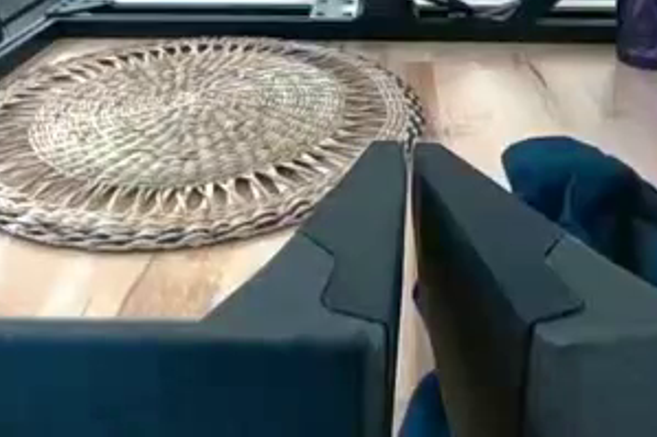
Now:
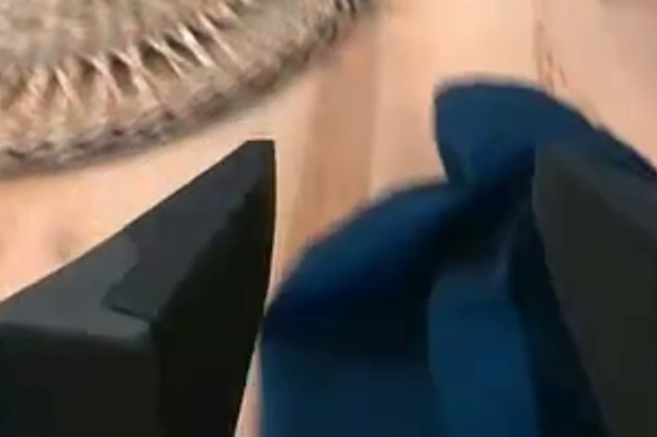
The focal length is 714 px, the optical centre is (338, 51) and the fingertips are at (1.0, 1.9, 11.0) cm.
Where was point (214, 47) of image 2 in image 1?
[327, 162]
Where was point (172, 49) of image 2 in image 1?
[297, 165]
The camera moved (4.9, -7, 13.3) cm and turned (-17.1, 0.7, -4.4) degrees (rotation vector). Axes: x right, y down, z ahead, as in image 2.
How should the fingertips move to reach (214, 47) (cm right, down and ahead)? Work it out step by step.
Same point in image 1: (327, 162)
Lens distortion: small
With the camera's turn undone = (327, 162) rotated by (17.1, -0.7, 4.4) degrees = (318, -54)
Shift in x = 318 - 214 = 104 px
Pixels from centre = 318 - 338 = -20 px
Depth = (focal length * move right - pixels from centre * move ahead) / shift = (714 * 4.9 - (-20) * 13.3) / 104 = (3498.6 - (-266)) / 104 = 3764.6 / 104 = 36.2 cm
Right of the camera = (x - centre x) * depth / focal length = (214 - 338) * 36.2 / 714 = -6.3 cm
Down from the camera = (y - centre y) * depth / focal length = (47 - 51) * 36.2 / 714 = -0.2 cm
From the fingertips = (right, down, depth) - fingertips = (-6.3, -0.2, 36.2) - (1.0, 1.9, 11.0) = (-7.3, -2.1, 25.2) cm
If I closed now, would that point be between the fingertips? no
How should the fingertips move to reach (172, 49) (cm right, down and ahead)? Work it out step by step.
Same point in image 1: (297, 165)
Lens distortion: small
With the camera's turn undone = (297, 165) rotated by (17.1, -0.7, 4.4) degrees = (288, -53)
Shift in x = 288 - 172 = 116 px
Pixels from centre = 288 - 338 = -50 px
Depth = (focal length * move right - pixels from centre * move ahead) / shift = (714 * 4.9 - (-50) * 13.3) / 116 = (3498.6 - (-665)) / 116 = 4163.6 / 116 = 35.9 cm
Right of the camera = (x - centre x) * depth / focal length = (172 - 338) * 35.9 / 714 = -8.3 cm
Down from the camera = (y - centre y) * depth / focal length = (49 - 51) * 35.9 / 714 = -0.1 cm
From the fingertips = (right, down, depth) - fingertips = (-8.3, -0.1, 35.9) - (1.0, 1.9, 11.0) = (-9.3, -2.0, 24.9) cm
If I closed now, would that point be between the fingertips? no
